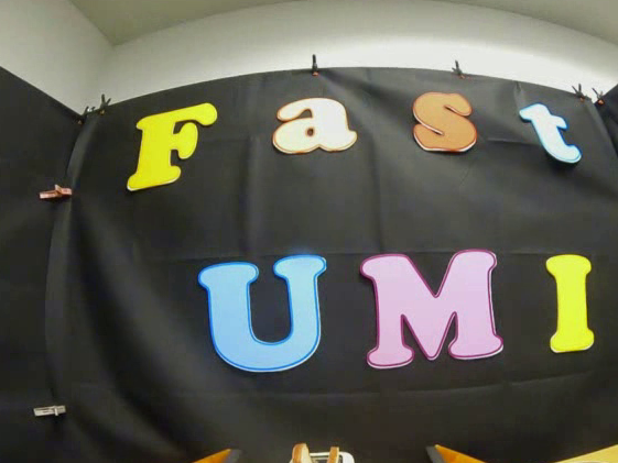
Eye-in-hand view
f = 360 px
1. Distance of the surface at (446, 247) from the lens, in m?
0.869m
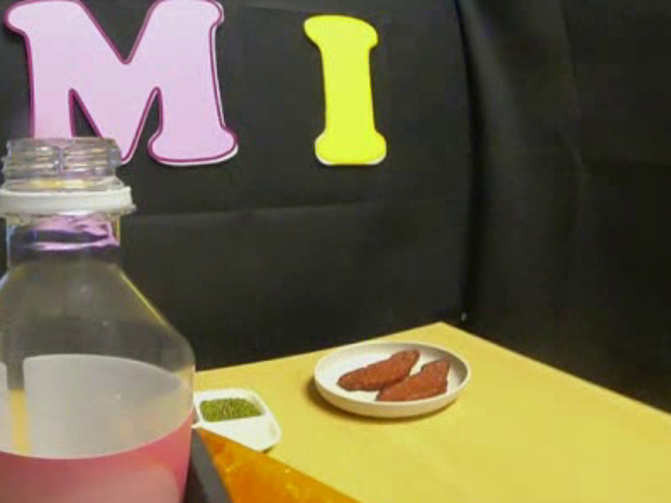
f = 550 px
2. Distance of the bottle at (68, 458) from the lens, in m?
0.095m
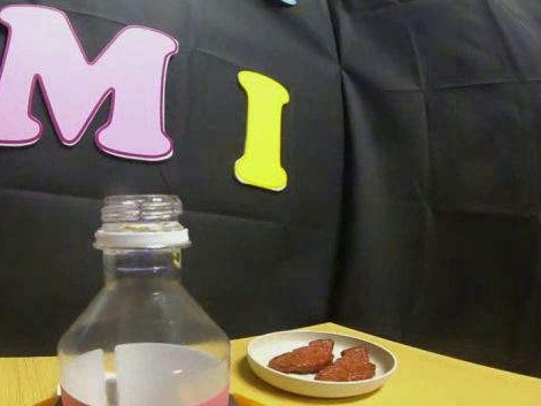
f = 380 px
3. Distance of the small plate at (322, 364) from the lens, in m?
0.474m
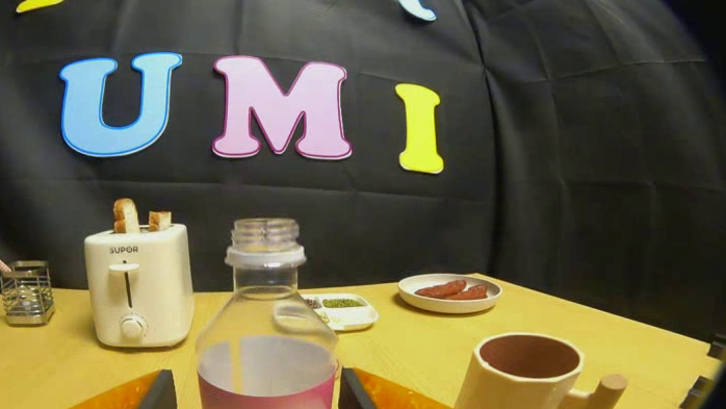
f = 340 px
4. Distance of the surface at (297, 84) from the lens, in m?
0.820m
